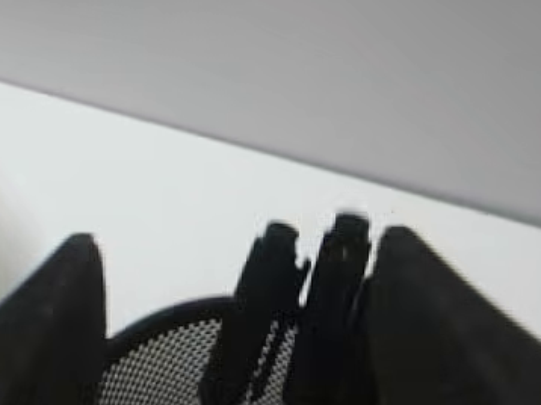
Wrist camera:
How far away from the viewer does pixel (478,390) sit in centimetres?
=> 8.0 cm.
Compare pixel (488,3) with pixel (425,274): which one is closer to the camera?
=> Pixel (425,274).
Out of pixel (5,387) and pixel (431,71), which is closer in?
=> Pixel (5,387).
What's the camera's distance to pixel (417,106) in centimetres?
=> 29.5 cm.
distance camera pixel (445,126)
[centimetres]
=> 29.6 cm.
What's the length of the vector from pixel (431,71) to pixel (478,390) in centimetres?
=> 21.6 cm.
